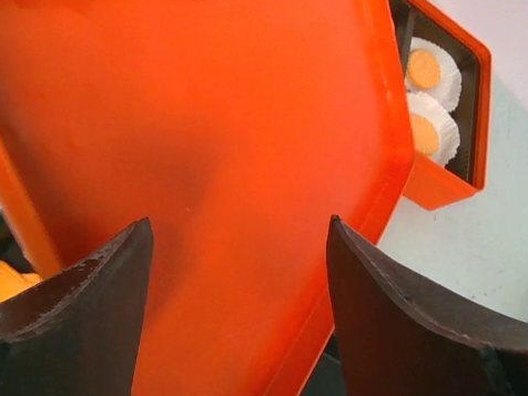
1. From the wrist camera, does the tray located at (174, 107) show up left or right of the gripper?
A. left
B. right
A. left
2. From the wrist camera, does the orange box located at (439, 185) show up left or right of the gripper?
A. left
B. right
B. right
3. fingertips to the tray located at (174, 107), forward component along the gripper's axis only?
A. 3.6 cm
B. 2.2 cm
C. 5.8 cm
C. 5.8 cm
